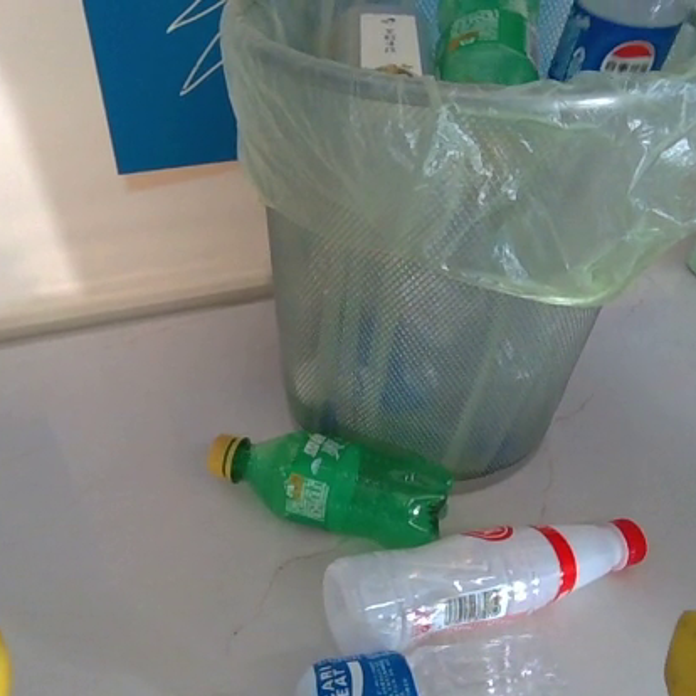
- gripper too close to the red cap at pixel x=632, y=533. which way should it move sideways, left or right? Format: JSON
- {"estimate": "left"}
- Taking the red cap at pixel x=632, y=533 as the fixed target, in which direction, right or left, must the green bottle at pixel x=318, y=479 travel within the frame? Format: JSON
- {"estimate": "right"}
